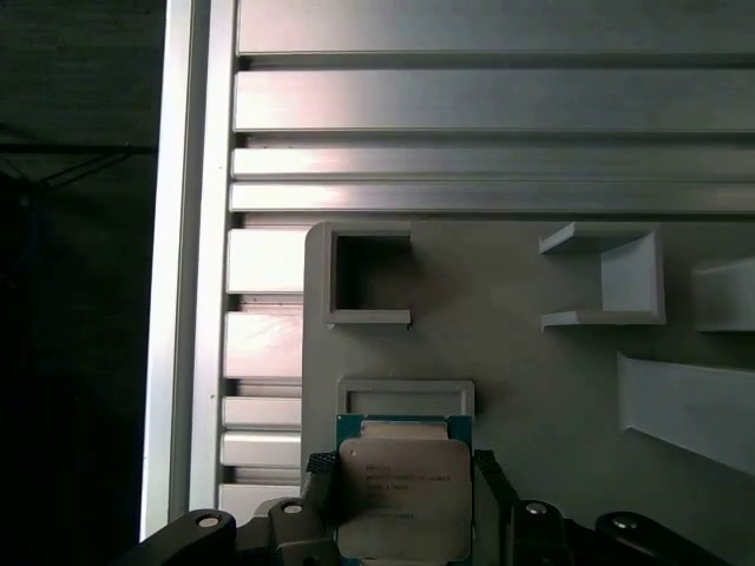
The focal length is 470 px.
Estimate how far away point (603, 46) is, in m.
0.23
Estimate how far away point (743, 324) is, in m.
0.19
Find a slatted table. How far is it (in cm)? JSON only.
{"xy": [472, 100], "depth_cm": 22.7}
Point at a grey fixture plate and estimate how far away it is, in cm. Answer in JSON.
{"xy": [496, 354], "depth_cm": 21.0}
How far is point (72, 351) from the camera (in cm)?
107.5
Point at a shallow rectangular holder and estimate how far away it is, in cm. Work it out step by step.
Location: (405, 396)
Edges: (337, 395), (473, 398)
Size in the image = sqrt((473 - 337)**2 + (398 - 395)**2) = 136 px
Real size ~ 5.7 cm
Distance from the camera = focal length * real size / size in the image = 470 * 5.7 / 136 = 19.7 cm
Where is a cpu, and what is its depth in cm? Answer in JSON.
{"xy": [405, 500], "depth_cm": 13.5}
